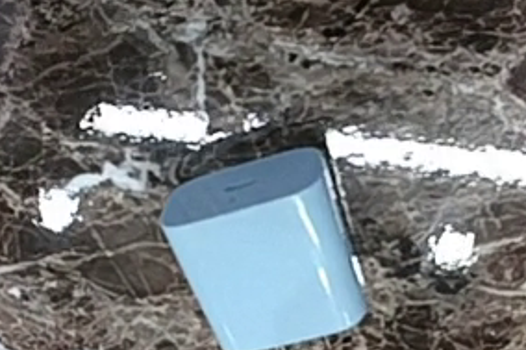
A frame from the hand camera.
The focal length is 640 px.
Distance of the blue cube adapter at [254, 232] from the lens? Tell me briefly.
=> In this image, the depth of the blue cube adapter at [254, 232] is roughly 6 inches.
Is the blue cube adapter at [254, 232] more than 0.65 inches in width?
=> yes
